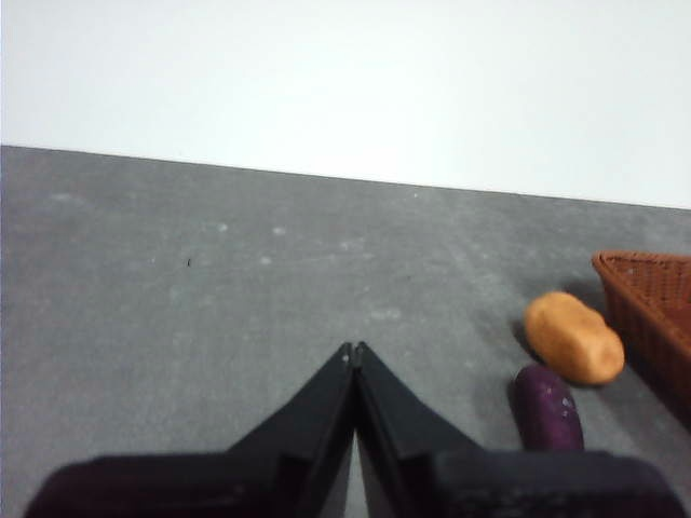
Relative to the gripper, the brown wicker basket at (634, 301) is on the right.
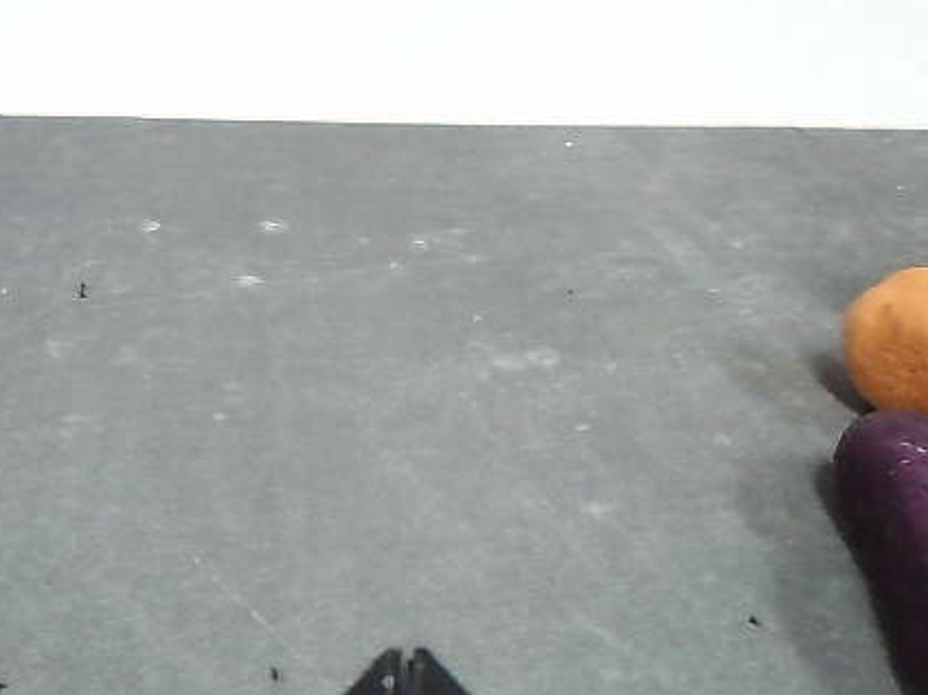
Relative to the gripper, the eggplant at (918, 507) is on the right.
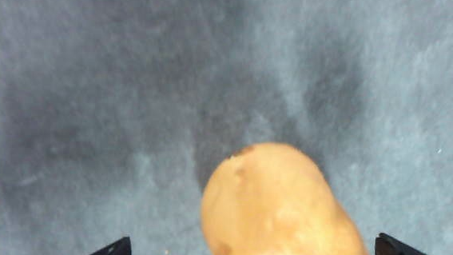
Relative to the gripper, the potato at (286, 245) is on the right.
